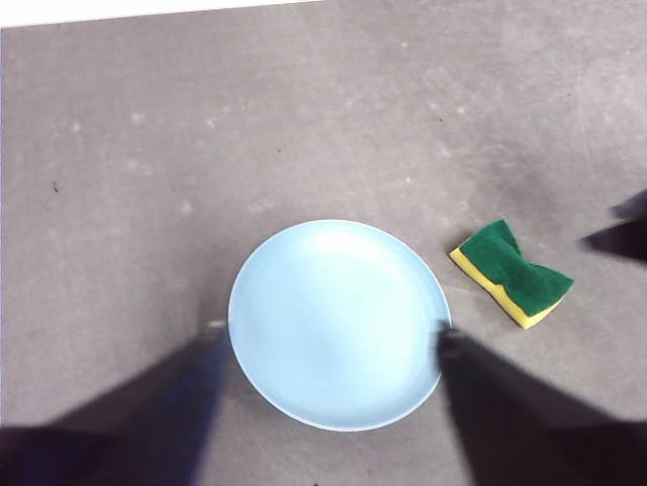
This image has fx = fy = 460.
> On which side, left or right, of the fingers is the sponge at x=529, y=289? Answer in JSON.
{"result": "right"}
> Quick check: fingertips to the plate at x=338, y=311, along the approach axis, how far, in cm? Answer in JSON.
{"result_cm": 27.2}
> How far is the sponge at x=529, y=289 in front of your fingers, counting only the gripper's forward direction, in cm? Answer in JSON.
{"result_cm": 29.2}
